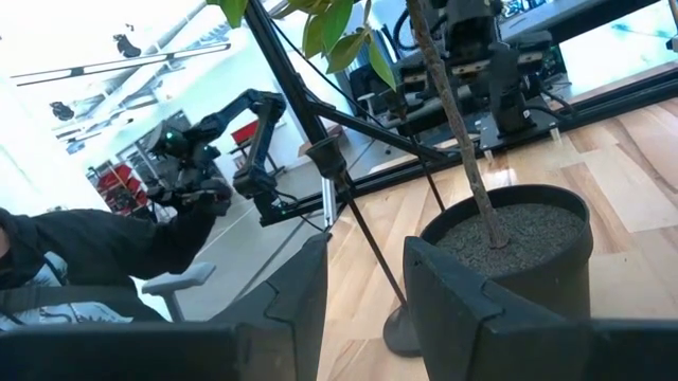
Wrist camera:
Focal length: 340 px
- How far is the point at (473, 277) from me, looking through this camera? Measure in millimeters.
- 76mm
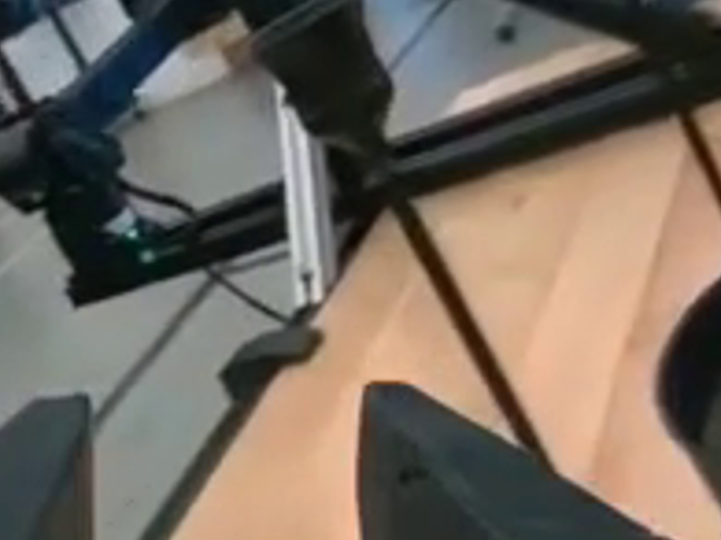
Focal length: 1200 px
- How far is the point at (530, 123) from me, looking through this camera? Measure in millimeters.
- 735mm
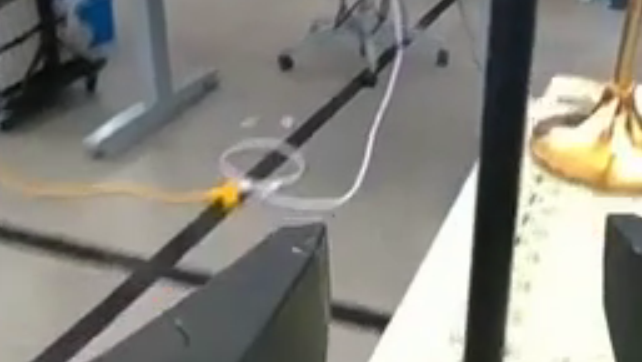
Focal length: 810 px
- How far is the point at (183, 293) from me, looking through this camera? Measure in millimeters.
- 1948mm
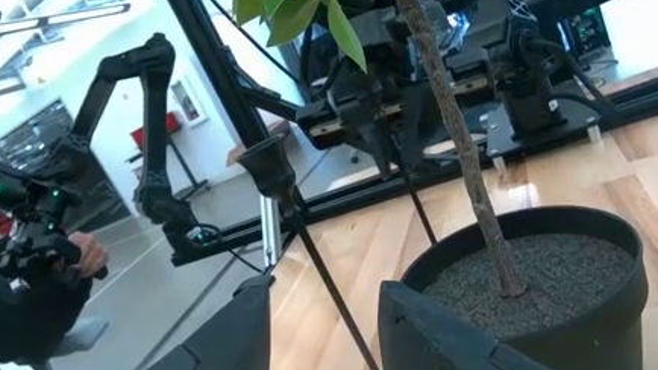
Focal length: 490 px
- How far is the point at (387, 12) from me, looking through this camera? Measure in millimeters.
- 432mm
